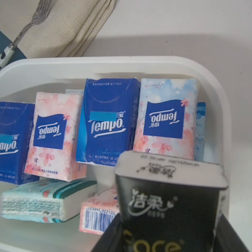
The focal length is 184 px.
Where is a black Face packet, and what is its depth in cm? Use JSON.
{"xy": [167, 197], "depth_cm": 6.2}
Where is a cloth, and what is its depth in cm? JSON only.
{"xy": [62, 13], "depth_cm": 23.4}
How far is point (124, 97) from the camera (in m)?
0.167
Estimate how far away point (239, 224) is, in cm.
18.7
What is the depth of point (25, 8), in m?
0.258
